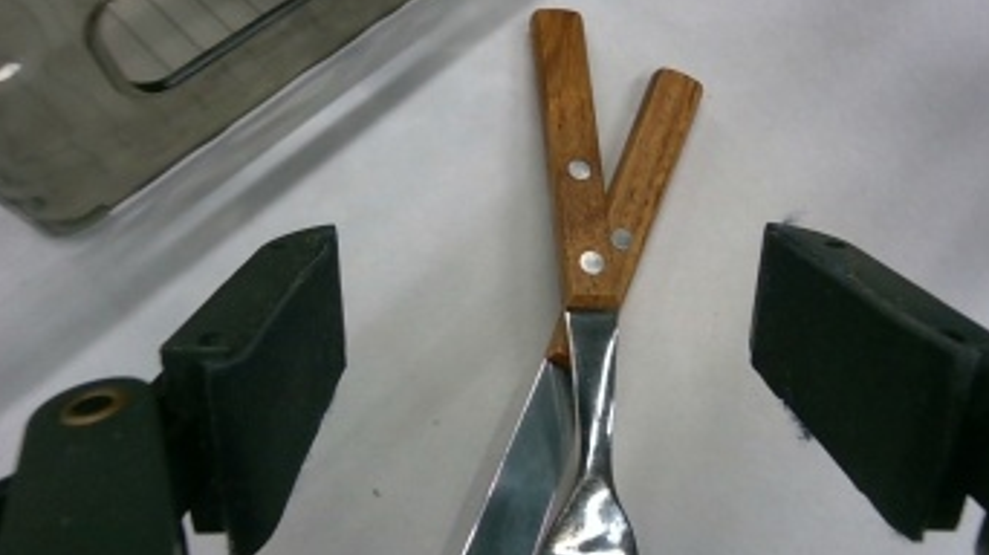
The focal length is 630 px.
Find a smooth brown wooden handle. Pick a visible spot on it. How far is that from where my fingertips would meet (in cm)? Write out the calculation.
Where the fingertips would meet: at (552, 262), depth ~ 11.4 cm
Smooth brown wooden handle: at (571, 128), depth ~ 17.1 cm
Forward = object depth - fingertip depth = 17.1 - 11.4 = 5.7 cm
Right of the fingertips ~ 1.0 cm
Down from the fingertips ~ -3.2 cm
Total distance = sqrt(forward**2 + right**2 + down**2) = sqrt(5.7**2 + 1.0**2 + (-3.2)**2) = 6.6 cm
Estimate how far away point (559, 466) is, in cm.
14.4
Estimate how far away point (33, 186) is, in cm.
13.2
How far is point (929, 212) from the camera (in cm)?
19.9
